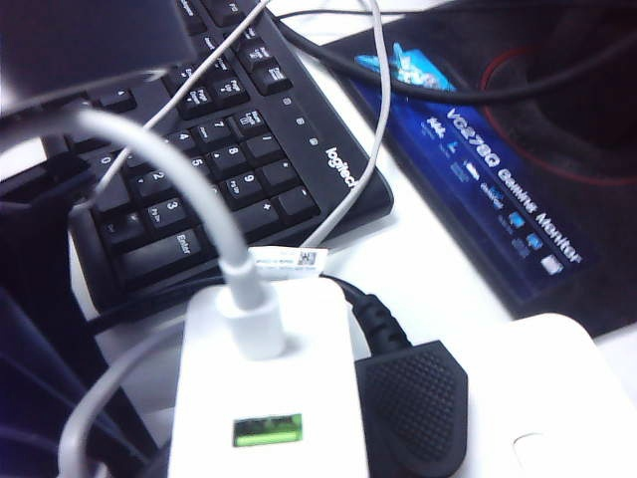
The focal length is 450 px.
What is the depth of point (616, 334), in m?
0.22
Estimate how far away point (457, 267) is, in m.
0.23
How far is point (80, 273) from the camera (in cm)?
21.3
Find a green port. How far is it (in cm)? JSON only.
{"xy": [267, 431], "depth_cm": 8.5}
